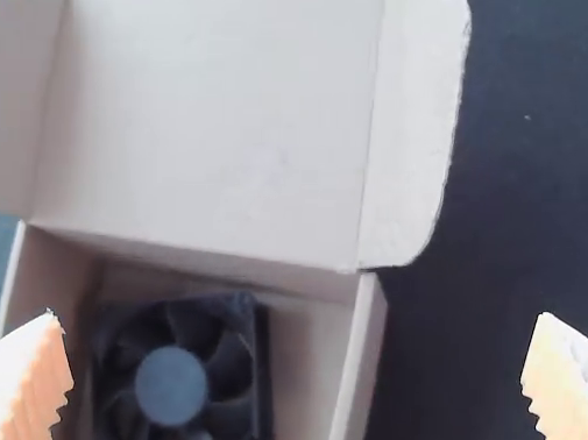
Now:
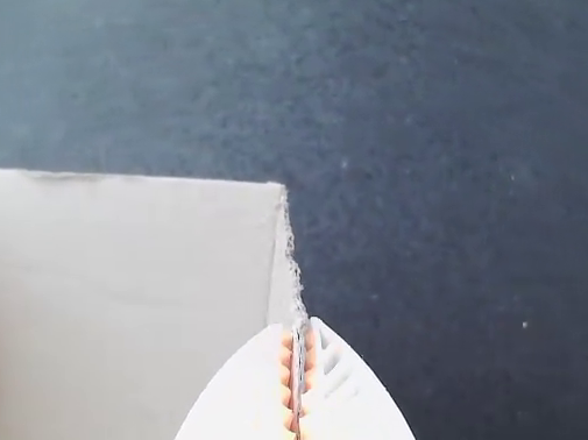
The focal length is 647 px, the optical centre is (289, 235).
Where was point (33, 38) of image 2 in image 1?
out of view
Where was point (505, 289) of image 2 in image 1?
[509, 100]
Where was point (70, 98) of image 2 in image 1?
out of view
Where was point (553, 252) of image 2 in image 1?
[544, 77]
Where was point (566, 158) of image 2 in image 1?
[550, 14]
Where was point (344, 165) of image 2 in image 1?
hidden
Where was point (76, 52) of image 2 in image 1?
out of view
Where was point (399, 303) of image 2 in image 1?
hidden
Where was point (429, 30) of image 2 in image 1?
out of view
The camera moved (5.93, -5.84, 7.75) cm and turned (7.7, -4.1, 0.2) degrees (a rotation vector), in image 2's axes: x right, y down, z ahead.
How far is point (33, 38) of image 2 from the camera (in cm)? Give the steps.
Same point in image 1: out of view, so can't triangulate
Depth by eye: about 46.2 cm
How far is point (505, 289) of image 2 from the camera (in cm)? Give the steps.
Same point in image 1: (509, 100)
Lens distortion: too large to triangulate
Depth by eye: about 27.9 cm
